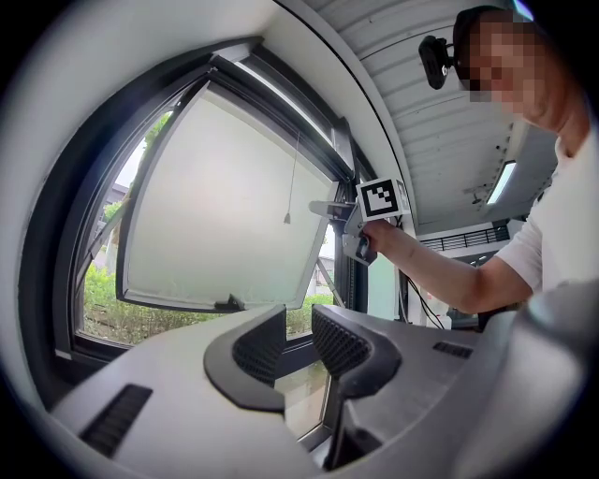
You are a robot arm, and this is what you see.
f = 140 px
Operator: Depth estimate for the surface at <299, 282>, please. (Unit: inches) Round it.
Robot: 30
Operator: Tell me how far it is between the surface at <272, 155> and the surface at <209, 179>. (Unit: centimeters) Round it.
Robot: 28
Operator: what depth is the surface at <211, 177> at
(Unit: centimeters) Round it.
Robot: 42
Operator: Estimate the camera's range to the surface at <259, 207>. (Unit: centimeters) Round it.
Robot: 56
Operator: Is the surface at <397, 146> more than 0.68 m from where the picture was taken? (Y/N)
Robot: Y
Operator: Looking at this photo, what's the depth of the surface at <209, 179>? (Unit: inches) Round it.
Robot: 16
